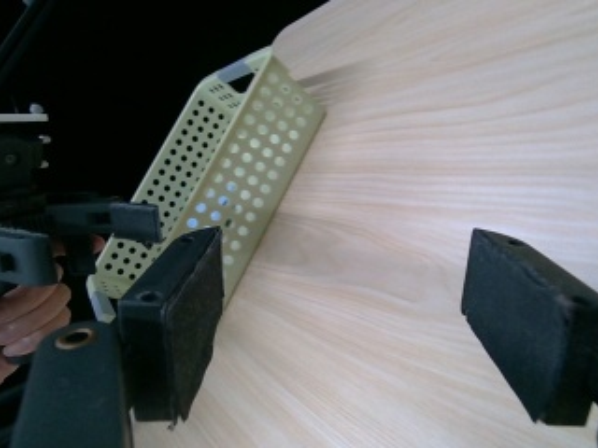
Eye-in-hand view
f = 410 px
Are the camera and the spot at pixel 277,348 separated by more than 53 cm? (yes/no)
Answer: no
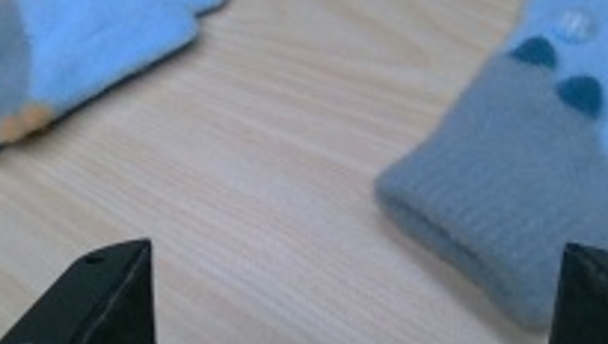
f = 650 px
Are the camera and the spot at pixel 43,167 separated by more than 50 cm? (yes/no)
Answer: no
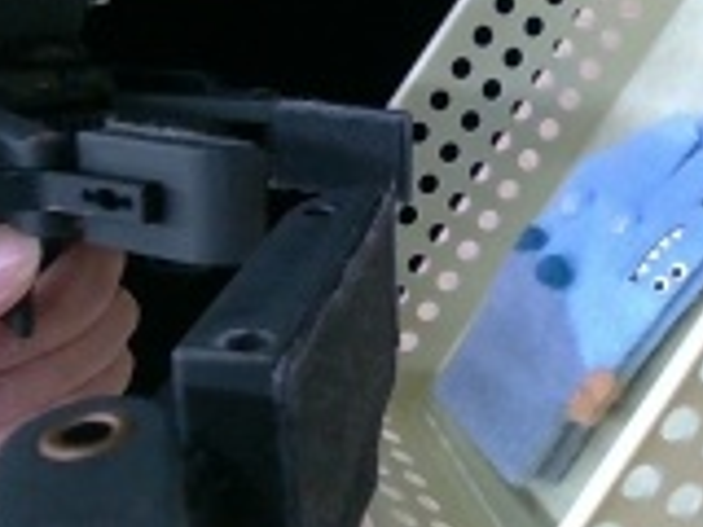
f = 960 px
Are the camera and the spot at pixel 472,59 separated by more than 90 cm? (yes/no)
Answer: no
